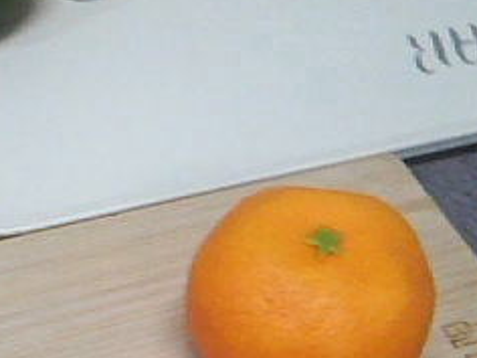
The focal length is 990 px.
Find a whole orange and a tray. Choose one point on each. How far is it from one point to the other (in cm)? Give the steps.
Whole orange: pixel (312, 286), depth ~ 27.6 cm
Tray: pixel (285, 7), depth ~ 47.8 cm
Offset across the image ~ 13.5 cm
Depth offset = 47.8 - 27.6 = 20.2 cm
Straight-line distance = sqrt(offset across the image**2 + depth offset**2) = sqrt(13.5**2 + 20.2**2) = 24.3 cm
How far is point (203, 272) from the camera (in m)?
0.29
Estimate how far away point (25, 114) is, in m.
0.42
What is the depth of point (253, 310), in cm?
27.9
